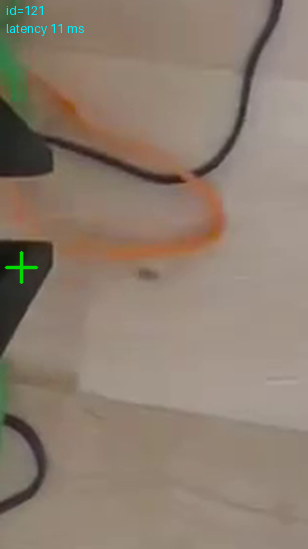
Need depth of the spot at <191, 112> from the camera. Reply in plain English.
The camera is separated from the spot at <191, 112> by 16.0 cm.

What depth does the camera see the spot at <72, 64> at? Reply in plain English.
The z-distance from the camera to the spot at <72, 64> is 15.7 cm.

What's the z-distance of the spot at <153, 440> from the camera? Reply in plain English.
The spot at <153, 440> is at a depth of 19.1 cm.

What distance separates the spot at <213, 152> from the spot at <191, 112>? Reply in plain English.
As the crow flies, the spot at <213, 152> to the spot at <191, 112> is 1.2 cm.

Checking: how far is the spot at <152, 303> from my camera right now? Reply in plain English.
The range from the camera to the spot at <152, 303> is 17.8 cm.

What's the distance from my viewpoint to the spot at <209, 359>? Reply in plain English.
The depth of the spot at <209, 359> is 18.2 cm.

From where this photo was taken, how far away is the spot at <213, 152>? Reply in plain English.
The spot at <213, 152> has a depth from the camera of 16.3 cm.

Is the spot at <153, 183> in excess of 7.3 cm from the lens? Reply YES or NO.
YES

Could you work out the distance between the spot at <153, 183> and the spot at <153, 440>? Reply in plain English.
The direct distance between the spot at <153, 183> and the spot at <153, 440> works out to 7.3 cm.

